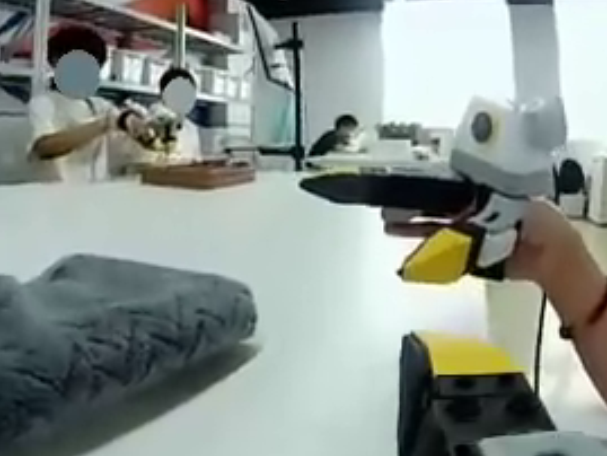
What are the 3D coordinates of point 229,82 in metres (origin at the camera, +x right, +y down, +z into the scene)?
(-0.715, -1.433, 4.523)

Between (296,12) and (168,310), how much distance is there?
20.108 feet

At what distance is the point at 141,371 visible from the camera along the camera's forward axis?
10.09 inches

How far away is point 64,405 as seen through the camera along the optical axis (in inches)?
8.21

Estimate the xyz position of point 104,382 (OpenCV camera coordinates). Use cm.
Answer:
(-10.0, 8.7, 23.3)

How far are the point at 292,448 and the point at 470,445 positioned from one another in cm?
19.8

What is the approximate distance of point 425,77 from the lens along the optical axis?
18.563ft

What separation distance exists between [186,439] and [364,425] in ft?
0.34

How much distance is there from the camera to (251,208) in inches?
42.14

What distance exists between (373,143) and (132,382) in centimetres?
366.9

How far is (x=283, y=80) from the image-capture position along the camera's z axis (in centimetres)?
226.3

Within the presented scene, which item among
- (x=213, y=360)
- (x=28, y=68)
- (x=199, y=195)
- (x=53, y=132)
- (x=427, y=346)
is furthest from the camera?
(x=28, y=68)

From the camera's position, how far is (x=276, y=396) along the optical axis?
0.31 m

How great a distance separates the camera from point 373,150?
372.3 cm

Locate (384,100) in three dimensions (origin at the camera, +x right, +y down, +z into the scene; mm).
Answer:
(1061, -1524, 5799)

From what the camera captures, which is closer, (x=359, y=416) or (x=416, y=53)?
(x=359, y=416)

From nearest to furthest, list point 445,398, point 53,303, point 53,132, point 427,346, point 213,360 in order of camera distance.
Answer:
point 445,398 < point 427,346 < point 53,303 < point 213,360 < point 53,132

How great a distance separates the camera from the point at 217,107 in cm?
474.5

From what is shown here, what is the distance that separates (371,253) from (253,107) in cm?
478.1

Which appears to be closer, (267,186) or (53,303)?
(53,303)

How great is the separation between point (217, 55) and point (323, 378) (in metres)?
4.85

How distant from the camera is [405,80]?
18.768 feet
